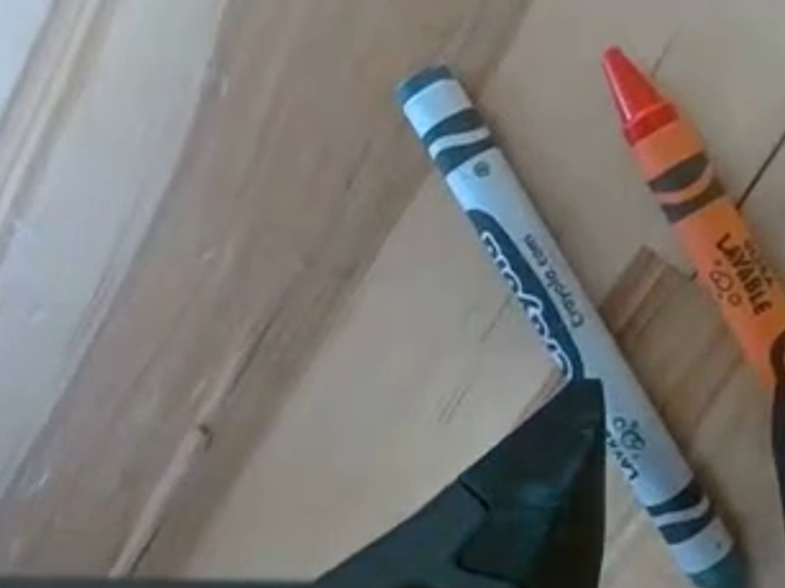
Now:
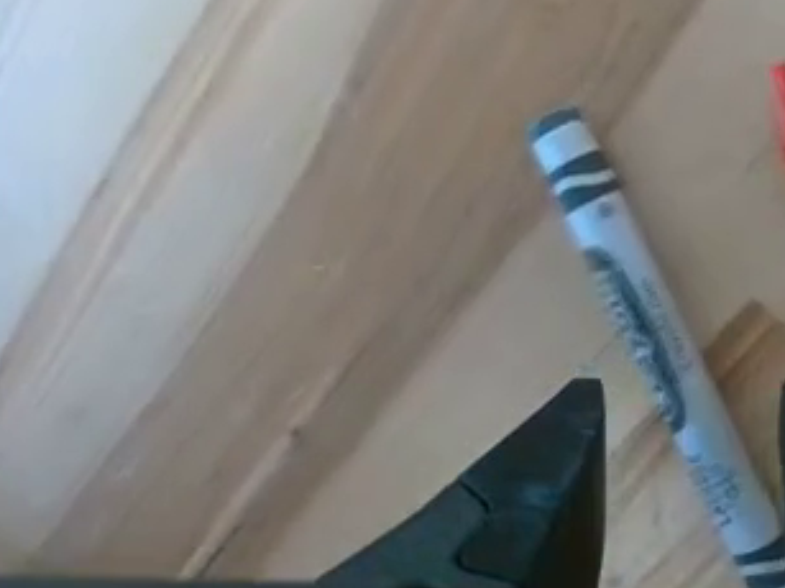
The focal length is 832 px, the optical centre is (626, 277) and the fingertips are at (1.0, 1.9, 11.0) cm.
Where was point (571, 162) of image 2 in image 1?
[443, 122]
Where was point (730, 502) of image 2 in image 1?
[635, 454]
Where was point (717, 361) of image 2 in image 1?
[613, 314]
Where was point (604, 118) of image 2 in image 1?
[476, 73]
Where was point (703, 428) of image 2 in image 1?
[605, 383]
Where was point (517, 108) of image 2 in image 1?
[387, 69]
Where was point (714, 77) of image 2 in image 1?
[583, 20]
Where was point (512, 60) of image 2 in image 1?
[376, 19]
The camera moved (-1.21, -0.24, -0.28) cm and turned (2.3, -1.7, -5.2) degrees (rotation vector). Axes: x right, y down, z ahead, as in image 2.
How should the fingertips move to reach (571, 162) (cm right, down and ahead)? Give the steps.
In image 1: (443, 122)
Lens distortion: small
Corrected for the turn = (443, 122) rotated by (-2.3, 1.7, 5.2) degrees = (483, 142)
Disparity in x = 483 - 571 = -88 px
Pixels from centre = 483 - 626 = -143 px
Depth = (focal length × move right - pixels from centre × move ahead) / disparity = (832 × (-1.21) - (-143) × (-0.28)) / (-88) = (-1006.72 - 40.04) / (-88) = -1046.76 / (-88) = 11.9 cm
Right of the camera = (x - centre x) × depth / focal length = (571 - 626) × 11.9 / 832 = -0.8 cm
Down from the camera = (y - centre y) × depth / focal length = (162 - 277) × 11.9 / 832 = -1.6 cm
Offset = (right, down, depth) - fingertips = (-0.8, -1.6, 11.9) - (1.0, 1.9, 11.0) = (-1.8, -3.5, 0.9) cm
Would closing now pinch that exact spot? no
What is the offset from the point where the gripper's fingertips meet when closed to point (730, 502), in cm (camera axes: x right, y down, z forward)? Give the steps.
In image 1: (635, 454)
Lens distortion: small
Corrected for the turn = (635, 454) rotated by (-2.3, 1.7, 5.2) degrees = (642, 490)
Disparity in x = 642 - 730 = -88 px
Pixels from centre = 642 - 626 = 16 px
Depth = (focal length × move right - pixels from centre × move ahead) / disparity = (832 × (-1.21) - 16 × (-0.28)) / (-88) = (-1006.72 - (-4.48)) / (-88) = -1002.24 / (-88) = 11.4 cm
Right of the camera = (x - centre x) × depth / focal length = (730 - 626) × 11.4 / 832 = 1.4 cm
Down from the camera = (y - centre y) × depth / focal length = (502 - 277) × 11.4 / 832 = 3.1 cm
Offset = (right, down, depth) - fingertips = (1.4, 3.1, 11.4) - (1.0, 1.9, 11.0) = (0.4, 1.2, 0.4) cm
Would closing now pinch that exact spot? maybe
